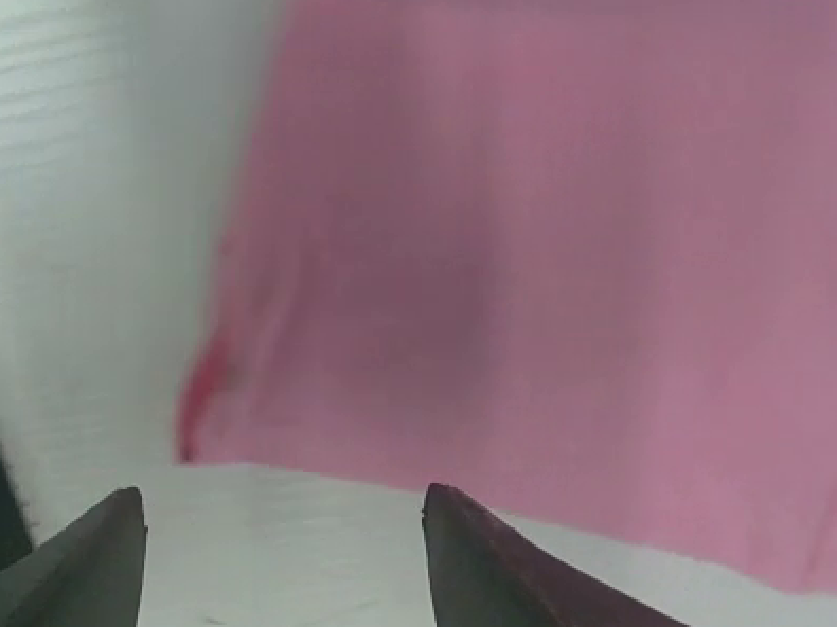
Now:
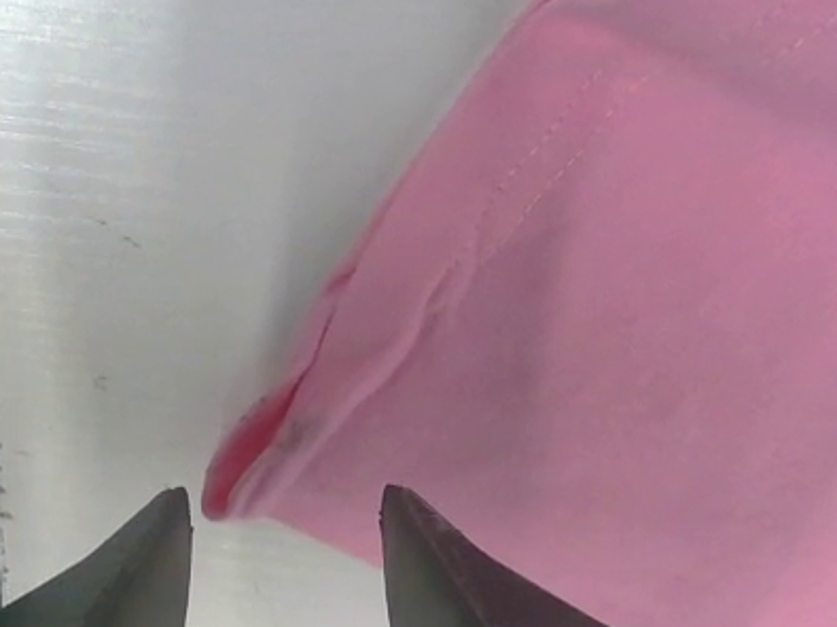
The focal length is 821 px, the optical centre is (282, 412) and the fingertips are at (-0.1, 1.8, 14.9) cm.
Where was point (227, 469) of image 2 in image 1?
[189, 423]
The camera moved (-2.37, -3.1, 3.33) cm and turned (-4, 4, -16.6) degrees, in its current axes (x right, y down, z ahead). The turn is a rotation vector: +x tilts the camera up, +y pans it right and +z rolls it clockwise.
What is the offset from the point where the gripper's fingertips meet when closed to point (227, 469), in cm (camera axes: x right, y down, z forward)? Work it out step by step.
Same point in image 1: (189, 423)
Lens distortion: small
Without the rotation = (189, 423) rotated by (4, -4, 16.6) degrees = (140, 330)
Parallax in y = 330 - 469 = -139 px
Pixels from centre = 330 - 412 = -82 px
Depth = (focal length * move down - pixels from centre * move ahead) / parallax = (821 * (-3.1) - (-82) * 3.33) / (-139) = (-2545.1 - (-273.06)) / (-139) = -2272.04 / (-139) = 16.3 cm
Right of the camera = (x - centre x) * depth / focal length = (227 - 282) * 16.3 / 821 = -1.1 cm
Down from the camera = (y - centre y) * depth / focal length = (469 - 412) * 16.3 / 821 = 1.1 cm
From the fingertips = (right, down, depth) - fingertips = (-1.1, 1.1, 16.3) - (-0.1, 1.8, 14.9) = (-1.0, -0.7, 1.4) cm
Between the fingers? maybe
